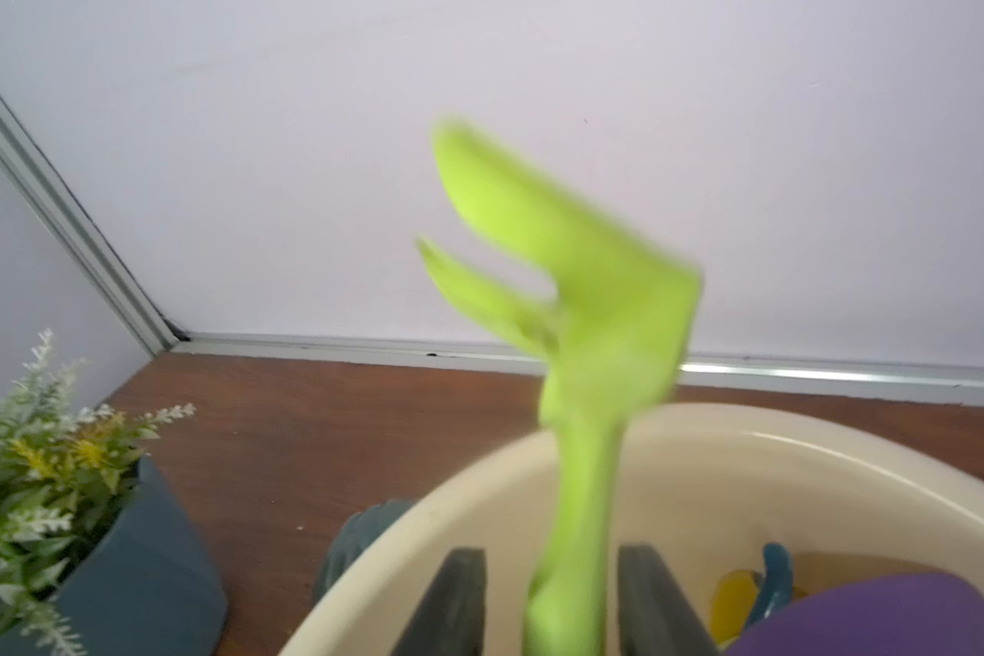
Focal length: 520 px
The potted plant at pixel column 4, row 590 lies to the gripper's left.
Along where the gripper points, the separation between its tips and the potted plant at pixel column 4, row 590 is 83mm.
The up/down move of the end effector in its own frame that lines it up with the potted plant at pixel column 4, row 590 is 128mm down.
